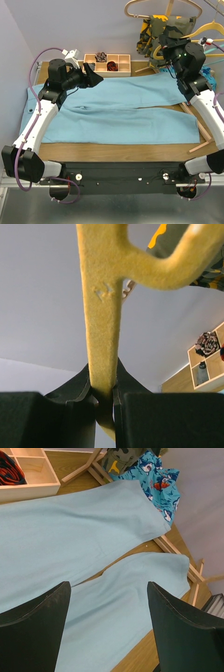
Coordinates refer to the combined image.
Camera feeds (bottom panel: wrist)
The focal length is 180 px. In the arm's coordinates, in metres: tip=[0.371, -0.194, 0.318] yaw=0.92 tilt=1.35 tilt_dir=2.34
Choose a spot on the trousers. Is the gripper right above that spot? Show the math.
Trousers: at (35, 536)
Spot straight below the gripper: (33, 621)
Gap right in the image ≈ -0.029 m
Gap up in the image ≈ 0.190 m
Image right, in the arm's axes = (cos(yaw), sin(yaw)) = (cos(0.92), sin(0.92)) = (0.606, 0.796)
Image up, in the arm's axes = (-sin(yaw), cos(yaw)) = (-0.796, 0.606)
Move = gap right × image right + gap up × image up = -0.029 × (0.606, 0.796) + 0.190 × (-0.796, 0.606) = (-0.169, 0.092) m
Target = tip + move = (0.371, -0.194) + (-0.169, 0.092) = (0.202, -0.102) m
Distance to move = √((-0.169)² + 0.092²) = 0.192 m
Lined up (within 0.02 m)? 0.192 ≥ 0.02, so no
